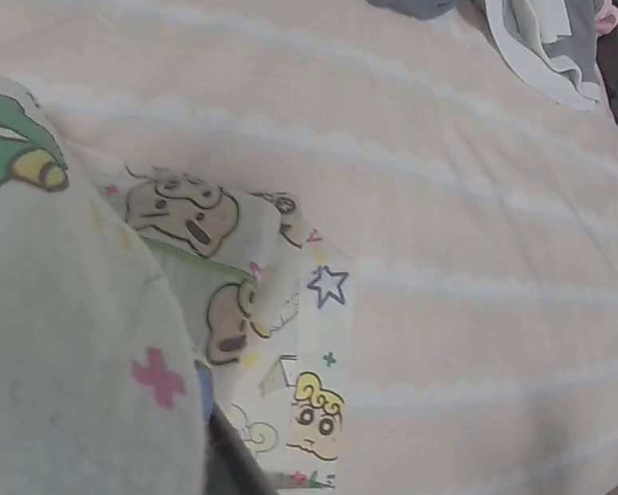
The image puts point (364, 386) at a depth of 26 centimetres.
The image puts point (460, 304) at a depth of 32 centimetres.
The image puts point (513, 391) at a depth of 34 centimetres.
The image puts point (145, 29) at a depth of 22 centimetres.
